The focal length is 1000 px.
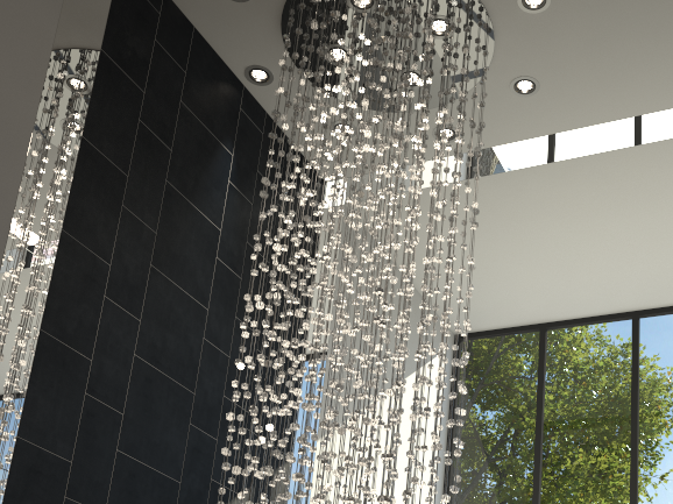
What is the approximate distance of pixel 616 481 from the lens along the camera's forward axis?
8.30 m

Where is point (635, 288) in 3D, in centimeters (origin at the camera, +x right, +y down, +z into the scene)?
(259, 30, 871)

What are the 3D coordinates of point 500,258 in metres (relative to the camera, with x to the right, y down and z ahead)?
(1.37, 0.06, 8.57)

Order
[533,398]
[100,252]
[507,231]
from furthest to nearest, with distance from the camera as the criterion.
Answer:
[533,398] > [507,231] > [100,252]

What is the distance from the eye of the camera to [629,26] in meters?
6.25

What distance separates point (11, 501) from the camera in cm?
461

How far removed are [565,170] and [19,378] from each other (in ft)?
14.0

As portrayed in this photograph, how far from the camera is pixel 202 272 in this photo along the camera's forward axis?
6.30 meters

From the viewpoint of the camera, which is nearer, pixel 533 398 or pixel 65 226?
pixel 65 226

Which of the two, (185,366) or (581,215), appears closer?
(185,366)

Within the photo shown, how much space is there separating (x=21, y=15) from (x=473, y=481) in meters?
5.50

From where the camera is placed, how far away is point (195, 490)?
5.81 metres

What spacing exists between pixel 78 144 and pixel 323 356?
165cm

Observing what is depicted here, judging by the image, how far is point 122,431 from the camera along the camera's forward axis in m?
5.38

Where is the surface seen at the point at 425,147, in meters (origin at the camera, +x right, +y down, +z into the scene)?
(0.54, -0.60, 6.26)

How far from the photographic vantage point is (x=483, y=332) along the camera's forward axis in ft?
31.8

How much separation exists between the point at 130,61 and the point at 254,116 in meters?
1.25

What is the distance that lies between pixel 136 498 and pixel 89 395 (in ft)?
2.06

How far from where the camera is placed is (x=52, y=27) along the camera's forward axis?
18.3ft

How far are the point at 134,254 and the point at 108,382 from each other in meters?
0.78

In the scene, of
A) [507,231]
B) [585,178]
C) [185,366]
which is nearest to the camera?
[185,366]

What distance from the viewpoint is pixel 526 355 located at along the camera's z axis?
9.36 metres
